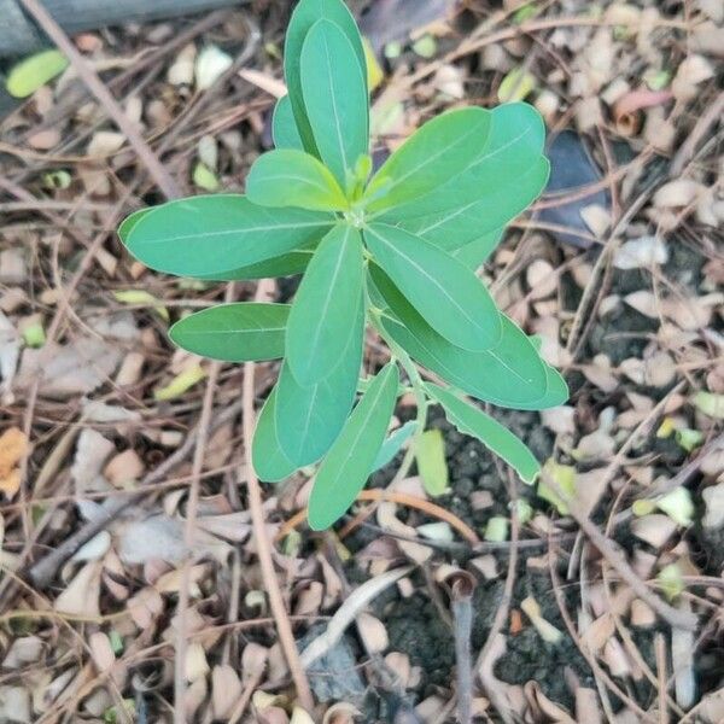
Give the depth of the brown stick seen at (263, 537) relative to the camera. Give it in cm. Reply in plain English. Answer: The brown stick seen at (263, 537) appears at a camera distance of 36.6 centimeters.
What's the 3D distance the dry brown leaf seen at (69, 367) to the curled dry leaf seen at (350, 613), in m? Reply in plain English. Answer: The real-world distance between the dry brown leaf seen at (69, 367) and the curled dry leaf seen at (350, 613) is approximately 0.109 meters.
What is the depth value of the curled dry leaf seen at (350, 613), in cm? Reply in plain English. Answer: The curled dry leaf seen at (350, 613) is at a depth of 36.2 centimeters.
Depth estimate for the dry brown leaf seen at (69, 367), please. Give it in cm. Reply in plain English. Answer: The depth of the dry brown leaf seen at (69, 367) is 39.2 centimeters.
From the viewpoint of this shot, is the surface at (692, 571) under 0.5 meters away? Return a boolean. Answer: true
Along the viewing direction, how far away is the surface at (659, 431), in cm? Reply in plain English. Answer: In camera coordinates, the surface at (659, 431) has a depth of 37.4 centimeters.
